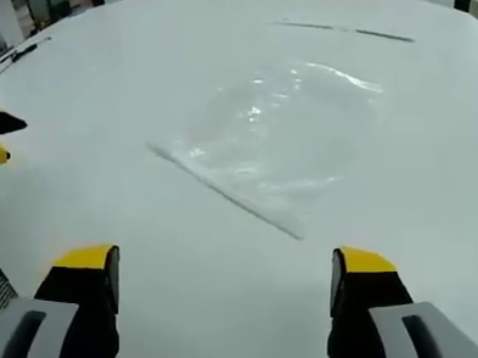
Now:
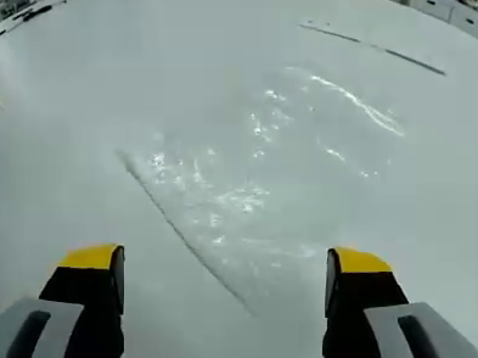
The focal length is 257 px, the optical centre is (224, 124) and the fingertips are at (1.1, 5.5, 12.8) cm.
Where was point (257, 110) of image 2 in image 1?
[251, 99]
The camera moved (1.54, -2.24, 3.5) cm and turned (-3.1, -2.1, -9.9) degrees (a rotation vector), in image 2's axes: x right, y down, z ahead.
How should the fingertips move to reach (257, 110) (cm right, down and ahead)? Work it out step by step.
Same point in image 1: (251, 99)
Lens distortion: small
Corrected for the turn = (251, 99) rotated by (3.1, 2.1, 9.9) degrees = (266, 91)
Disparity in y = 91 - 110 = -19 px
Pixels from centre = 91 - 124 = -33 px
Depth = (focal length × move down - pixels from centre × move ahead) / disparity = (257 × (-2.24) - (-33) × 3.5) / (-19) = (-575.68 - (-115.5)) / (-19) = -460.18 / (-19) = 24.2 cm
Right of the camera = (x - centre x) × depth / focal length = (257 - 224) × 24.2 / 257 = 3.1 cm
Down from the camera = (y - centre y) × depth / focal length = (110 - 124) × 24.2 / 257 = -1.3 cm
From the fingertips = (right, down, depth) - fingertips = (3.1, -1.3, 24.2) - (1.1, 5.5, 12.8) = (2.0, -6.8, 11.4) cm
If I closed now, would that point be between the fingertips? no
